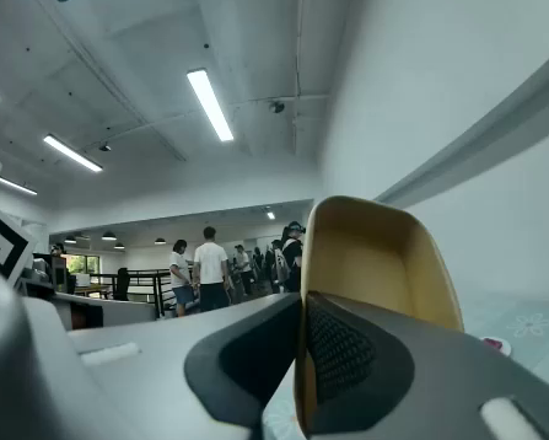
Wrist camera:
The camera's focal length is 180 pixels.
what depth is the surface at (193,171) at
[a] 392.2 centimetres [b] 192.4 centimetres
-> [a] 392.2 centimetres
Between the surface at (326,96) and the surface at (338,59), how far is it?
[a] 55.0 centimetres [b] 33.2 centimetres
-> [a] 55.0 centimetres
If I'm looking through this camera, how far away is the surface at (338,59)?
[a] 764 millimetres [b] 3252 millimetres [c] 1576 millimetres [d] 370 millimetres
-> [c] 1576 millimetres
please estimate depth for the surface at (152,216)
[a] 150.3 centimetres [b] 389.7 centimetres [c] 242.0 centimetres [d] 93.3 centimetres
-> [b] 389.7 centimetres
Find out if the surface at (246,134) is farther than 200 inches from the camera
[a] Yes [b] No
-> [b] No
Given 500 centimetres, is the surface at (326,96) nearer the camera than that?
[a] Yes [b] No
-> [a] Yes
